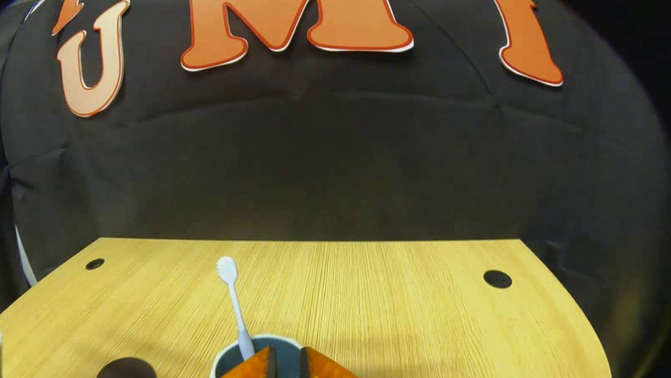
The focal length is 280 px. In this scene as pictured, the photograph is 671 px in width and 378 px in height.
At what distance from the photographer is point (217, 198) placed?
468 mm

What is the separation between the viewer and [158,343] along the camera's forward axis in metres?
0.221

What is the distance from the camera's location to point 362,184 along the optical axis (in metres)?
0.447

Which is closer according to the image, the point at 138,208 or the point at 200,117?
the point at 200,117

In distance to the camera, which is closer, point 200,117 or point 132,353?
point 132,353

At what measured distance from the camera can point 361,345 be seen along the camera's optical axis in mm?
252

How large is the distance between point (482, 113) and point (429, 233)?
0.867ft

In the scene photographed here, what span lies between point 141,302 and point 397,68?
1.840 feet

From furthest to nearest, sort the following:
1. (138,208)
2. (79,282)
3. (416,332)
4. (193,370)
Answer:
(138,208)
(79,282)
(416,332)
(193,370)

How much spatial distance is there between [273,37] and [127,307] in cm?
51.9

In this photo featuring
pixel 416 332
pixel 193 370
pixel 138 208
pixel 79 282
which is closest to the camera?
pixel 193 370

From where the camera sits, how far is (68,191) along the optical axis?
1.512ft

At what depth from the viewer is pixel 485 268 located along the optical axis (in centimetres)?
39.1

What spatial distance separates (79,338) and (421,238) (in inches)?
24.08

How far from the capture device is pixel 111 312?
25.9 centimetres

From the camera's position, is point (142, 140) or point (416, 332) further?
point (142, 140)

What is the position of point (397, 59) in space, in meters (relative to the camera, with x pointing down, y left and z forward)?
(-0.225, -0.102, 0.359)

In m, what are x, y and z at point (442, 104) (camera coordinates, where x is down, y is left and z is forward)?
(-0.155, -0.172, 0.385)

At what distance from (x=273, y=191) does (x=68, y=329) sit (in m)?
0.451

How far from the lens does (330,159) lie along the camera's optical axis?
1.417 feet

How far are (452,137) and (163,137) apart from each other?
1.644 feet

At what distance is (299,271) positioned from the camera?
1.296 feet

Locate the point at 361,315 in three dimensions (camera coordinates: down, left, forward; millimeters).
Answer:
(175, -39, 302)
